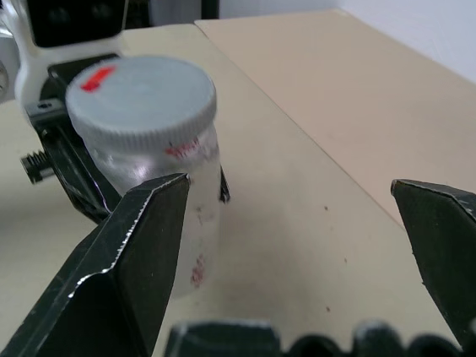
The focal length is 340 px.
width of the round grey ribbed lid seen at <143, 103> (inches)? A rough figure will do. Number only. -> 2
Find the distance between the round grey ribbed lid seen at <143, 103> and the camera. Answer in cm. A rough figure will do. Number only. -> 11
